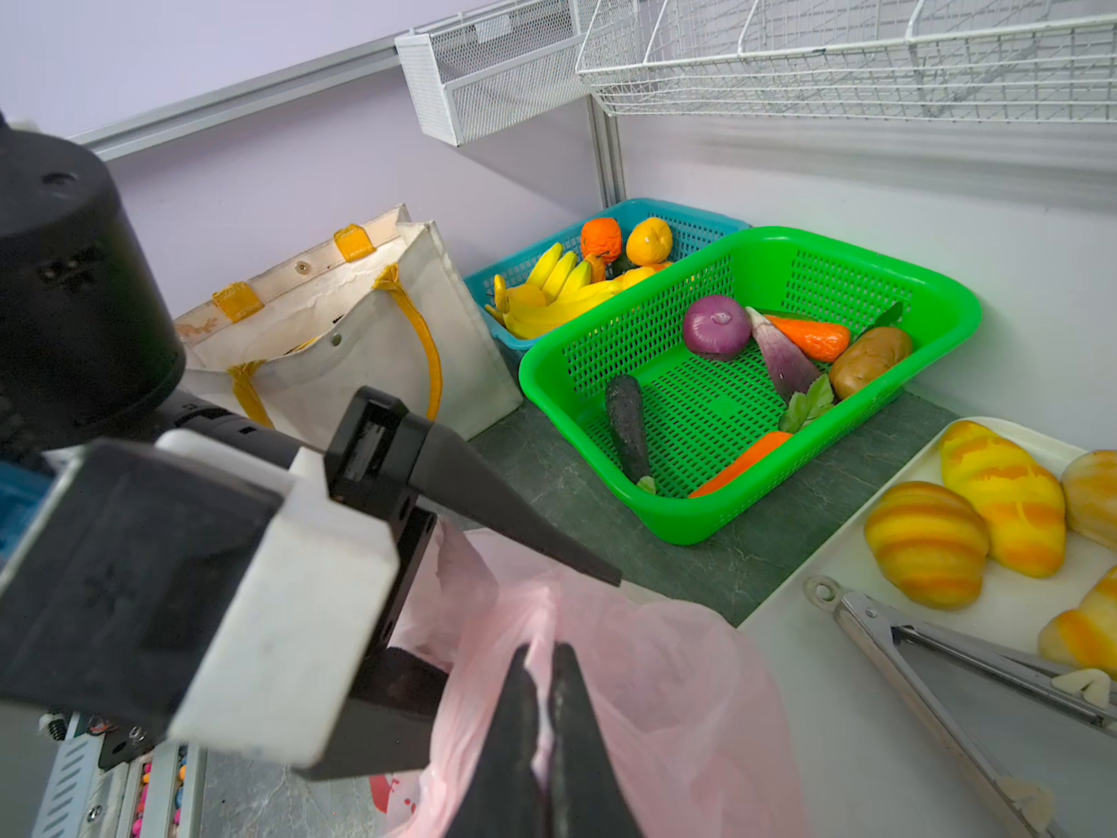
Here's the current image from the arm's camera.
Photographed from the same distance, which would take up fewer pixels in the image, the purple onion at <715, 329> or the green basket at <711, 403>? the purple onion
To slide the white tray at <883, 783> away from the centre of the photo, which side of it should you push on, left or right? left
